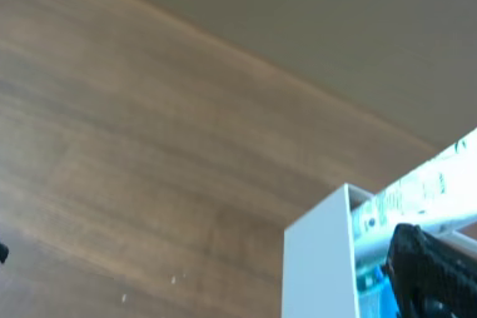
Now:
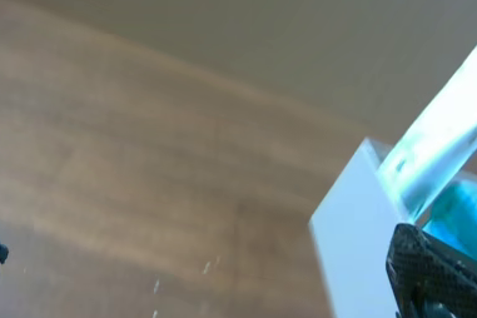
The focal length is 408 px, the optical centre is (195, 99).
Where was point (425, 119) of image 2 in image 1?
[408, 183]
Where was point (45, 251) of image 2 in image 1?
[29, 259]
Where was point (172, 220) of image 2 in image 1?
[150, 228]
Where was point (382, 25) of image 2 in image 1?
[413, 23]
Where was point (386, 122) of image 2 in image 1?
[397, 113]
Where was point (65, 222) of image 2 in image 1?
[51, 229]
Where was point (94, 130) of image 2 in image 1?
[91, 121]
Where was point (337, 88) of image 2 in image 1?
[352, 75]
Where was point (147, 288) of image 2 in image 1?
[115, 300]
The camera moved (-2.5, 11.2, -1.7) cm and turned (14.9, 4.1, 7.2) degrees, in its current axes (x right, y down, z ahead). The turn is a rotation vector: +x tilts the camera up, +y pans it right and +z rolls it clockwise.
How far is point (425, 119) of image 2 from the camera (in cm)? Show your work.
In image 1: (408, 183)
Lens distortion: small
Without the rotation = (408, 183) rotated by (-14.9, -4.1, -7.2) degrees = (404, 269)
Disparity in y = 269 - 119 = 150 px
Pixels from centre = 269 - 99 = 170 px
Depth = (focal length × move down - pixels from centre × move ahead) / disparity = (408 × 11.2 - 170 × (-1.7)) / 150 = (4569.6 - (-289)) / 150 = 4858.6 / 150 = 32.4 cm
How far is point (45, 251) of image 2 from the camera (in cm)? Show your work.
In image 1: (29, 259)
Lens distortion: small
Without the rotation = (29, 259) rotated by (-14.9, -4.1, -7.2) degrees = (-4, 435)
Disparity in y = 435 - 251 = 184 px
Pixels from centre = 435 - 99 = 336 px
Depth = (focal length × move down - pixels from centre × move ahead) / disparity = (408 × 11.2 - 336 × (-1.7)) / 184 = (4569.6 - (-571.2)) / 184 = 5140.8 / 184 = 27.9 cm
